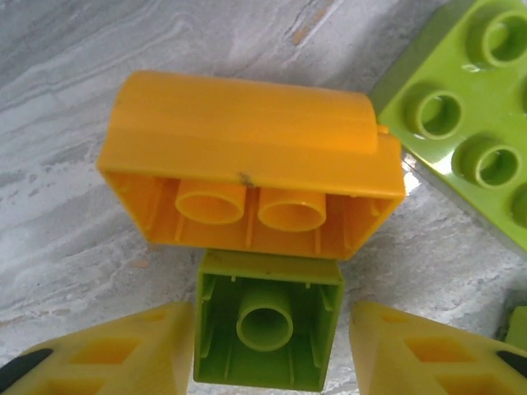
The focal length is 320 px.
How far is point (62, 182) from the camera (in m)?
0.087
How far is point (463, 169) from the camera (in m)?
0.066
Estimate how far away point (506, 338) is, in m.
0.096
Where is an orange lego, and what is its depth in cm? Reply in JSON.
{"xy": [224, 164], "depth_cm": 5.0}
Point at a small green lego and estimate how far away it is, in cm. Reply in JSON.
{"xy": [281, 329], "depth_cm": 7.7}
